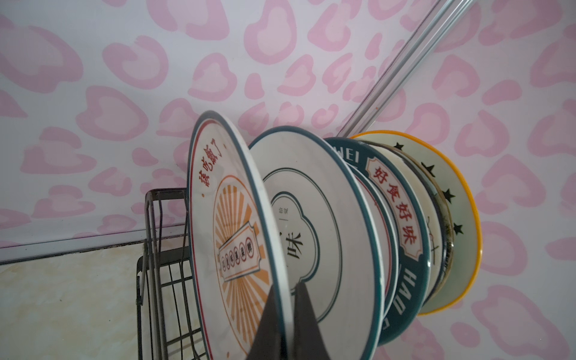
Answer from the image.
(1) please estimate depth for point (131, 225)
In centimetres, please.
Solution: 40 cm.
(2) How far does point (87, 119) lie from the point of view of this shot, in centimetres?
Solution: 24 cm.
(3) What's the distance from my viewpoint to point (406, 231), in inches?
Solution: 7 in.
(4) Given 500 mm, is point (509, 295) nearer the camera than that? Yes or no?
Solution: Yes.
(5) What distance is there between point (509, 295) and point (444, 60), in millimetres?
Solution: 346 mm.
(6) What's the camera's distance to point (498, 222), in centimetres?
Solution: 29 cm.
